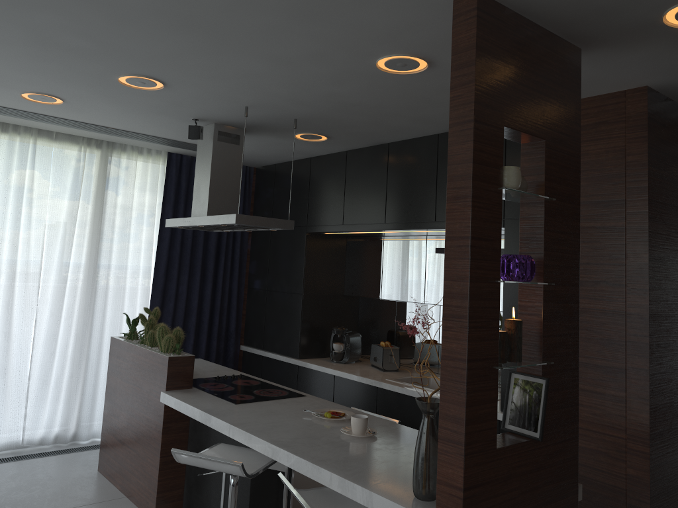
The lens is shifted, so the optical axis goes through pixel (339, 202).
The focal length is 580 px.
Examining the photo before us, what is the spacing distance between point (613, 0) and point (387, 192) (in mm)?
2559

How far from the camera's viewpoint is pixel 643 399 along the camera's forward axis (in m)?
2.77

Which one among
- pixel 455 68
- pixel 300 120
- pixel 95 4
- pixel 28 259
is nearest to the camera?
pixel 455 68

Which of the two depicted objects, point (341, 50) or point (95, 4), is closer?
point (95, 4)

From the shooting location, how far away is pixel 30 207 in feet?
15.5

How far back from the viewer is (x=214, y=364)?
4.58 meters

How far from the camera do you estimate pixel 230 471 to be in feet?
8.36

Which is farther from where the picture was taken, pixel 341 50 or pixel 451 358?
pixel 341 50

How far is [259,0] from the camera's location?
7.30 ft

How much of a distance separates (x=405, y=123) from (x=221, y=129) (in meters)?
1.33

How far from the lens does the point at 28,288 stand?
15.4ft

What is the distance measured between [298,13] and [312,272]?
3.21 m

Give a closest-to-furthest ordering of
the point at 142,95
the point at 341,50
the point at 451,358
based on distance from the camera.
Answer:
1. the point at 451,358
2. the point at 341,50
3. the point at 142,95

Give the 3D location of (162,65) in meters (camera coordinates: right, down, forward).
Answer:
(-0.92, -0.71, 3.04)

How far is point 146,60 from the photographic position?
2.97 metres

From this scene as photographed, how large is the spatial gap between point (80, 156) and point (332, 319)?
2611 millimetres

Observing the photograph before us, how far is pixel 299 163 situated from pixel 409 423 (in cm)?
248

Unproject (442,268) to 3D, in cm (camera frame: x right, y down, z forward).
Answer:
(81, 52, 458)

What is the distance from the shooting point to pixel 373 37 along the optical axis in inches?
99.0

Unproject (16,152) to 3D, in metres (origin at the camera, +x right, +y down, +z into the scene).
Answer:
(-2.60, -0.40, 4.72)

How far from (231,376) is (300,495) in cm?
204

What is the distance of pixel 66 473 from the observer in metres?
4.17
